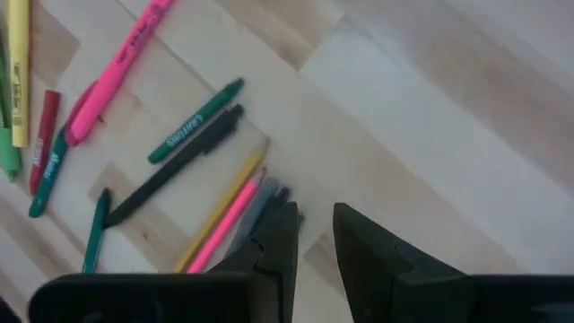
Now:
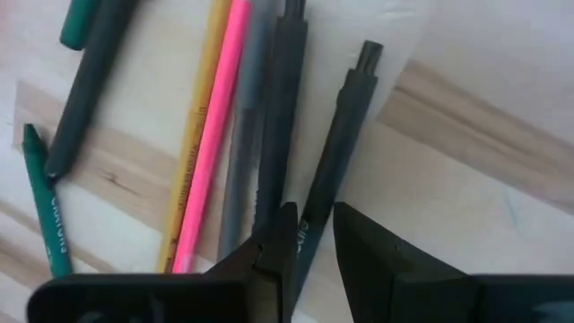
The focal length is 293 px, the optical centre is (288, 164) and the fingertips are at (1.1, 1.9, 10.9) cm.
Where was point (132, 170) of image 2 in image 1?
[158, 235]
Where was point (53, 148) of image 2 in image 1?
[119, 208]
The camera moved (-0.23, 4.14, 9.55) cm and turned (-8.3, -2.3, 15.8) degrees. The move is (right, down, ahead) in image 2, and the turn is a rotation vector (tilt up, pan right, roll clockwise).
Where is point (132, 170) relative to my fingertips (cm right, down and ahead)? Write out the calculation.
In image 1: (158, 235)
Lens distortion: small
With the camera's turn undone = (158, 235) rotated by (8.3, 2.3, -15.8) degrees = (193, 220)
Shift in x = 193 - 132 = 61 px
Pixels from centre = 193 - 288 = -95 px
Depth = (focal length × move right - pixels from centre × move ahead) / shift = (293 × (-0.23) - (-95) × 9.55) / 61 = (-67.39 - (-907.25)) / 61 = 839.86 / 61 = 13.8 cm
Right of the camera = (x - centre x) × depth / focal length = (132 - 288) × 13.8 / 293 = -7.3 cm
Down from the camera = (y - centre y) × depth / focal length = (170 - 164) × 13.8 / 293 = 0.3 cm
From the fingertips = (right, down, depth) - fingertips = (-7.3, 0.3, 13.8) - (1.1, 1.9, 10.9) = (-8.4, -1.6, 2.9) cm
Between the fingers? no
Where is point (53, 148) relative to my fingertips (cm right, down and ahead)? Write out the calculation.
In image 1: (119, 208)
Lens distortion: small
With the camera's turn undone = (119, 208) rotated by (8.3, 2.3, -15.8) degrees = (149, 206)
Shift in x = 149 - 53 = 96 px
Pixels from centre = 149 - 288 = -139 px
Depth = (focal length × move right - pixels from centre × move ahead) / shift = (293 × (-0.23) - (-139) × 9.55) / 96 = (-67.39 - (-1327.45)) / 96 = 1260.06 / 96 = 13.1 cm
Right of the camera ≈ -10.7 cm
Down from the camera ≈ -0.7 cm
From the fingertips = (right, down, depth) - fingertips = (-10.7, -0.7, 13.1) - (1.1, 1.9, 10.9) = (-11.8, -2.6, 2.2) cm
Between the fingers? no
